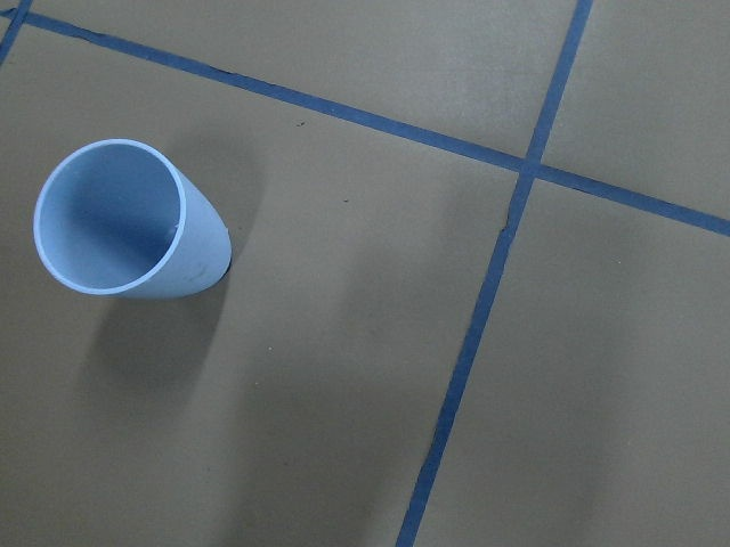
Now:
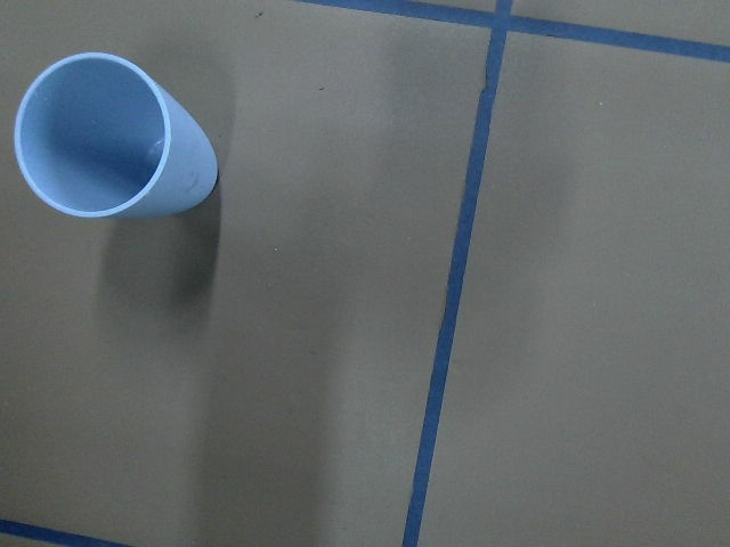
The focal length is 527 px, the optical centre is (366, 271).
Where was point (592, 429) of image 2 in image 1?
out of view
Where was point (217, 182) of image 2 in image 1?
[227, 272]
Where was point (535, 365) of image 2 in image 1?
[518, 525]
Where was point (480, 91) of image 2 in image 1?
[500, 230]
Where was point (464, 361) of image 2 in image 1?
[443, 506]
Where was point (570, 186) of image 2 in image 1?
[579, 339]
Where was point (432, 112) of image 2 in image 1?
[450, 241]
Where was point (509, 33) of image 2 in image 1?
[536, 180]
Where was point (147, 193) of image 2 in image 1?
[147, 281]
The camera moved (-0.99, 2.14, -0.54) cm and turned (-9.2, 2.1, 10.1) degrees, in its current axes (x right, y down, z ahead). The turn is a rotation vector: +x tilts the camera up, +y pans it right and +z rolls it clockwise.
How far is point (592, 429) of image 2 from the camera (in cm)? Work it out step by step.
Match in image 1: out of view, so can't triangulate
Depth by eye ≈ 34.7 cm
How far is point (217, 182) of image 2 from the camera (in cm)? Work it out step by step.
Match in image 1: (227, 272)
Lens distortion: small
Corrected for the turn = (227, 272) rotated by (9.2, -2.1, -10.1) degrees = (200, 213)
Parallax in y = 213 - 182 = 31 px
Pixels from centre = 213 - 271 = -58 px
Depth = (focal length · move down - pixels from centre · move ahead) / parallax = (527 · 2.14 - (-58) · (-0.54)) / 31 = (1127.78 - 31.32) / 31 = 1096.46 / 31 = 35.4 cm
